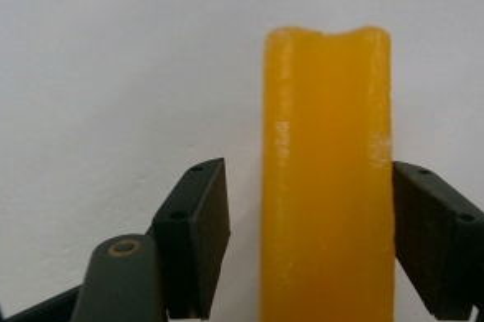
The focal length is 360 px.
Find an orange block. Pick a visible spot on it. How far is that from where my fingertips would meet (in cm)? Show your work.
Where the fingertips would meet: pixel (299, 181), depth ≈ 10.8 cm
Orange block: pixel (326, 216), depth ≈ 7.5 cm
Ahead = object depth - fingertip depth = 7.5 - 10.8 = -3.3 cm
Right of the fingertips ≈ 0.4 cm
Down from the fingertips ≈ 0.9 cm
Total distance = √(ahead² + right² + down²) = √((-3.3)² + 0.4² + 0.9²) = 3.4 cm
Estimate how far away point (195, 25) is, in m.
0.150
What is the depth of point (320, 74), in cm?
7.6
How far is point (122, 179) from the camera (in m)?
0.145
